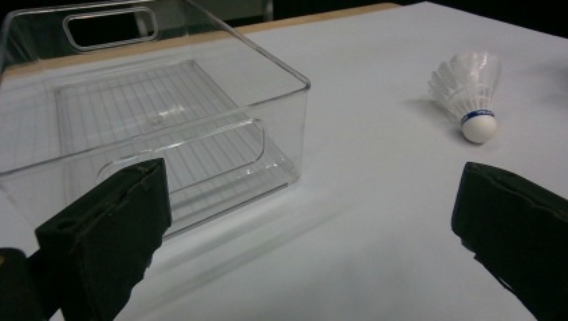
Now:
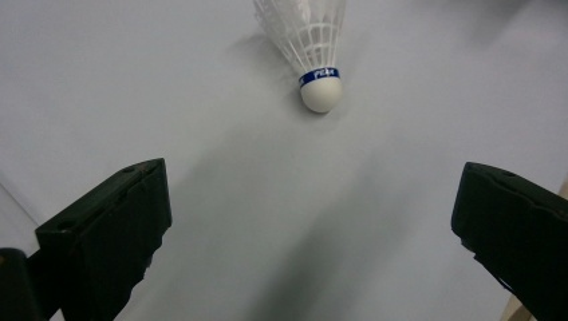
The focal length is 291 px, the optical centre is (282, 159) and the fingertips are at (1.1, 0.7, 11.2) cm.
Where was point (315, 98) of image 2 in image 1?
[475, 129]
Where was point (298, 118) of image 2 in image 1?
[457, 144]
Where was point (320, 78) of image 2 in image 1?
[483, 115]
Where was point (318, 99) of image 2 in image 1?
[477, 131]
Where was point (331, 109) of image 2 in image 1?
[486, 141]
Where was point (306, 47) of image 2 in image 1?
[471, 97]
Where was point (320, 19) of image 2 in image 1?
[484, 82]
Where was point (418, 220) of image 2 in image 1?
out of view
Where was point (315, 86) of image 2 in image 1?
[478, 119]
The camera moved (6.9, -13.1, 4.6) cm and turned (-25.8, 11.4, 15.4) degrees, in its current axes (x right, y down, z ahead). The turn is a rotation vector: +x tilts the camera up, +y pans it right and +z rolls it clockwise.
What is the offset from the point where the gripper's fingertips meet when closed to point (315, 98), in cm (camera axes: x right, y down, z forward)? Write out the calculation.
In image 1: (475, 129)
Lens distortion: small
Corrected for the turn = (475, 129) rotated by (25.8, -11.4, -15.4) degrees = (395, -58)
Shift in y = -58 - 98 = -156 px
Pixels from centre = -58 - 159 = -217 px
Depth = (focal length * move down - pixels from centre * move ahead) / shift = (291 * (-13.1) - (-217) * 4.6) / (-156) = (-3812.1 - (-998.2)) / (-156) = -2813.9 / (-156) = 18.0 cm
Right of the camera = (x - centre x) * depth / focal length = (315 - 282) * 18.0 / 291 = 2.0 cm
Down from the camera = (y - centre y) * depth / focal length = (98 - 159) * 18.0 / 291 = -3.8 cm
Offset = (right, down, depth) - fingertips = (2.0, -3.8, 18.0) - (1.1, 0.7, 11.2) = (0.9, -4.5, 6.8) cm
Between the fingers? no
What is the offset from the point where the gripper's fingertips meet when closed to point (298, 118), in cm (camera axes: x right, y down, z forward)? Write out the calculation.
In image 1: (457, 144)
Lens distortion: small
Corrected for the turn = (457, 144) rotated by (25.8, -11.4, -15.4) degrees = (378, -35)
Shift in y = -35 - 118 = -153 px
Pixels from centre = -35 - 159 = -194 px
Depth = (focal length * move down - pixels from centre * move ahead) / shift = (291 * (-13.1) - (-194) * 4.6) / (-153) = (-3812.1 - (-892.4)) / (-153) = -2919.7 / (-153) = 19.1 cm
Right of the camera = (x - centre x) * depth / focal length = (298 - 282) * 19.1 / 291 = 1.1 cm
Down from the camera = (y - centre y) * depth / focal length = (118 - 159) * 19.1 / 291 = -2.7 cm
Offset = (right, down, depth) - fingertips = (1.1, -2.7, 19.1) - (1.1, 0.7, 11.2) = (0.0, -3.4, 7.9) cm
Between the fingers? no
